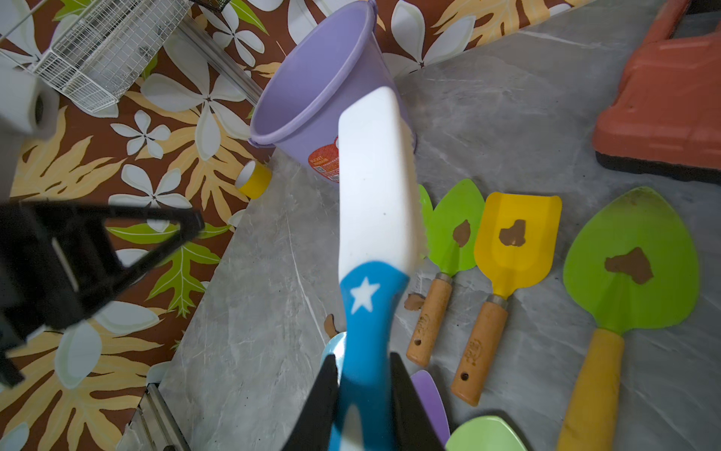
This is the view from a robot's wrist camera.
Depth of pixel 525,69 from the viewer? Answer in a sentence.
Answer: Pixel 525,69 is at a depth of 34.6 cm.
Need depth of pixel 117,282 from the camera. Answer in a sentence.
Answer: The range from the camera to pixel 117,282 is 15.4 cm.
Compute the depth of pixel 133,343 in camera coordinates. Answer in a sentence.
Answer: Pixel 133,343 lies at roughly 55.6 cm from the camera.
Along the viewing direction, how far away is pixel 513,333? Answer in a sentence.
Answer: From where the picture was taken, pixel 513,333 is about 22.7 cm away.
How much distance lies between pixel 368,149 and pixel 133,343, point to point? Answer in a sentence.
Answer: As the crow flies, pixel 368,149 to pixel 133,343 is 72.0 cm.
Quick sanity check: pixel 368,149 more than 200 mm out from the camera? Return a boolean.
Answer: false
